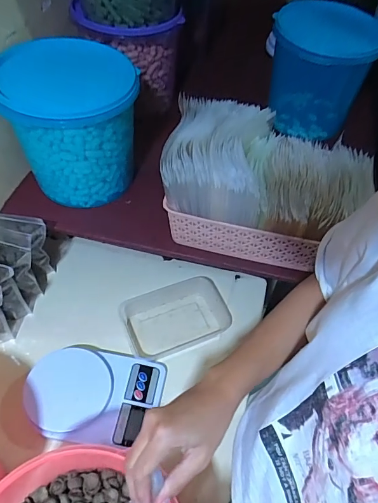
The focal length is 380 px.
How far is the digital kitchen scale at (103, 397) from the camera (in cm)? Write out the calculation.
Endpoints: (23, 397), (162, 397)
True size ≈ 21.0 cm
Size in the image = 162 - 23 = 139 px
Depth = focal length · true size / size in the image = 380 · 21.0 / 139 = 57.4 cm
